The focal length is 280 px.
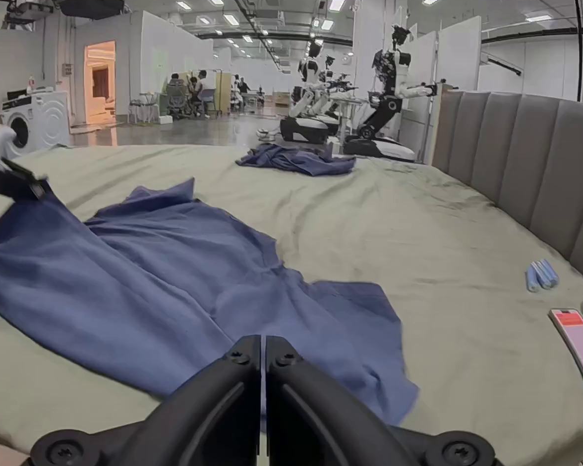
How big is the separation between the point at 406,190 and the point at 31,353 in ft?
2.739

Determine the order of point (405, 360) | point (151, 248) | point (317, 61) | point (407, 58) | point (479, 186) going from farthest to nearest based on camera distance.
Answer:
point (317, 61)
point (407, 58)
point (479, 186)
point (151, 248)
point (405, 360)

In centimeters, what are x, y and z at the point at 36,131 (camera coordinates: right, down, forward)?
(-252.7, -101.1, 190.0)

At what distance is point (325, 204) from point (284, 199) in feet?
0.286

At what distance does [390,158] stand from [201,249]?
2496 mm

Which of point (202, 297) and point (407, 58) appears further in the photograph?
point (407, 58)

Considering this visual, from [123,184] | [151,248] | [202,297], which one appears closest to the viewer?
[202,297]

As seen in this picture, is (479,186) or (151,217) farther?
(479,186)

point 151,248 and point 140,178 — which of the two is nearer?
point 151,248

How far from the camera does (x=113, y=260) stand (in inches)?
11.69

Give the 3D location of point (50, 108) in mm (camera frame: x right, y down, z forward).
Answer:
(-2502, -1305, 2017)

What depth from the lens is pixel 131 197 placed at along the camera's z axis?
491 mm

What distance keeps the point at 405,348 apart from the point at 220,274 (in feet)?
0.728

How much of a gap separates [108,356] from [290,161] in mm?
719

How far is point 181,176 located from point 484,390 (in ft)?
2.441

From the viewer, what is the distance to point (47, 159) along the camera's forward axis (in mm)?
827

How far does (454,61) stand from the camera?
2353mm

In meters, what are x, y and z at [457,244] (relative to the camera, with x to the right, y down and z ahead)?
(0.312, 0.024, 0.475)

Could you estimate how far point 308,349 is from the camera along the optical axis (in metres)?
0.223

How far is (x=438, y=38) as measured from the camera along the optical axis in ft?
8.556

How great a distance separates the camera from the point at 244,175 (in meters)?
0.731

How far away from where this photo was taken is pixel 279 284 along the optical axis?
1.005 ft

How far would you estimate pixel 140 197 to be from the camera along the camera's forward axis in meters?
0.466
